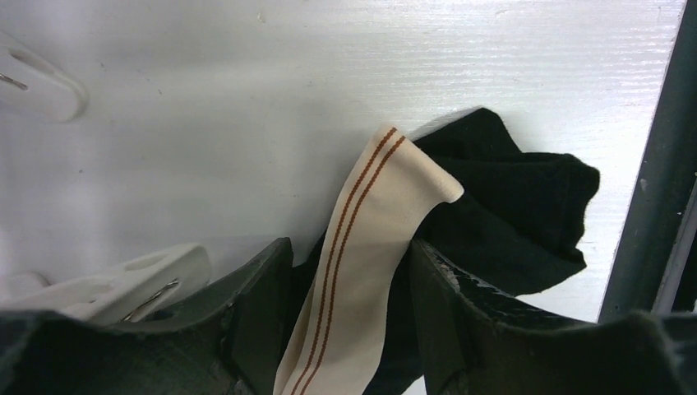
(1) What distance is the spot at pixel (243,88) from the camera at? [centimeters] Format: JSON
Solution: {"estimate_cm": 13.0}
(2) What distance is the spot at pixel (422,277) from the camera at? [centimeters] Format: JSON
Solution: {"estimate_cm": 10.3}
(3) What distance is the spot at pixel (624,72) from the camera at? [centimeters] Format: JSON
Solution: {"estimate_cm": 13.4}
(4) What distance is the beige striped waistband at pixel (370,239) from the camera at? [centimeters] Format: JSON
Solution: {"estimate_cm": 13.1}
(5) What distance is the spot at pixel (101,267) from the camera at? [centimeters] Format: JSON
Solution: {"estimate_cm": 15.3}
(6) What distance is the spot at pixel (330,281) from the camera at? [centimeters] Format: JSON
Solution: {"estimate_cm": 13.5}
